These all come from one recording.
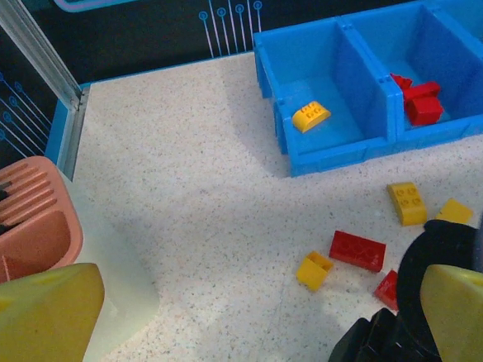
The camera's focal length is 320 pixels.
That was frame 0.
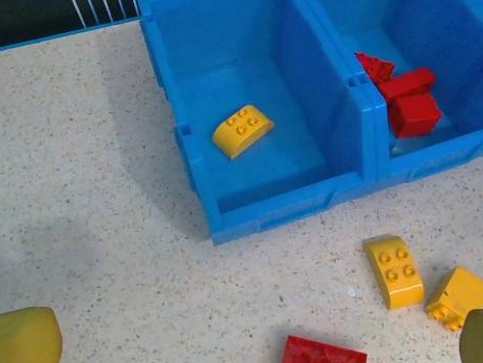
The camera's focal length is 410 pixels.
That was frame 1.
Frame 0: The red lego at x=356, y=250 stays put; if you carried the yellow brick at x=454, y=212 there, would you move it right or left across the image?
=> Left.
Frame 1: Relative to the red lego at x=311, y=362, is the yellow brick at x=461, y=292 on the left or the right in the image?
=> Right.
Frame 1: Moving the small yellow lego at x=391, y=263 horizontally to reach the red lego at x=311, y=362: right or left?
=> Left.
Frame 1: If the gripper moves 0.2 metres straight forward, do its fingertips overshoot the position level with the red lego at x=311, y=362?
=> Yes.
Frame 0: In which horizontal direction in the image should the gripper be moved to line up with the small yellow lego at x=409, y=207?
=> Right.
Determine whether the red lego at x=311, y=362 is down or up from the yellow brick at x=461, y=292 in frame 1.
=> Down.
